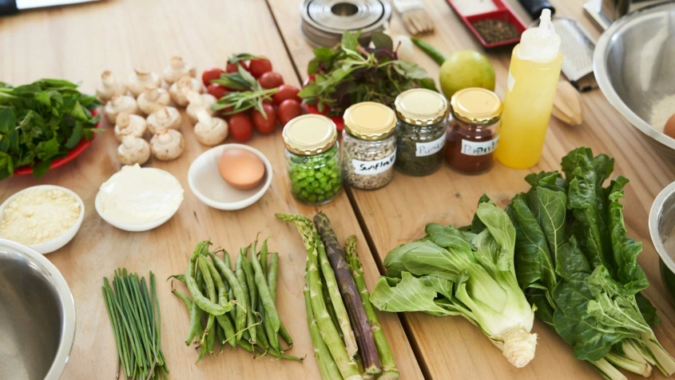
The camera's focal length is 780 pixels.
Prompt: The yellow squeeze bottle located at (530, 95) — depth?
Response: About 33.5 in.

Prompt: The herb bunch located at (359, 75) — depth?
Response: About 37.7 in.

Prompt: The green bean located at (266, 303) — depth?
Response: About 30.8 in.

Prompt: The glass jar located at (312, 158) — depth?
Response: About 33.1 in.

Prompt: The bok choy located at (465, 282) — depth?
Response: About 29.3 in.

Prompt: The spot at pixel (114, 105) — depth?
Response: About 39.2 in.

